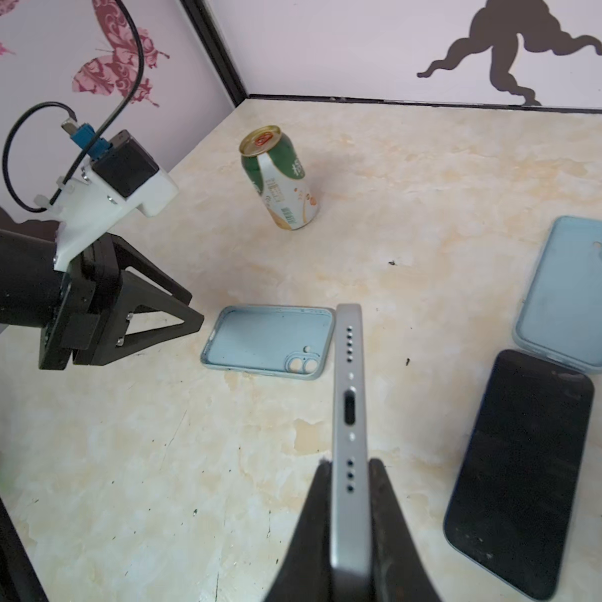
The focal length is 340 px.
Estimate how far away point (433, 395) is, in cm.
29.5
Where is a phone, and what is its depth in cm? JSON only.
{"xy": [512, 498], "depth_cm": 23.5}
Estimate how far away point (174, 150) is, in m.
0.744
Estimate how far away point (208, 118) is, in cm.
78.6
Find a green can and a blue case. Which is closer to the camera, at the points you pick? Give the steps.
Green can: at (268, 155), depth: about 38.2 cm
Blue case: at (569, 318), depth: about 29.6 cm
Depths: 29.6 < 38.2
Answer: blue case
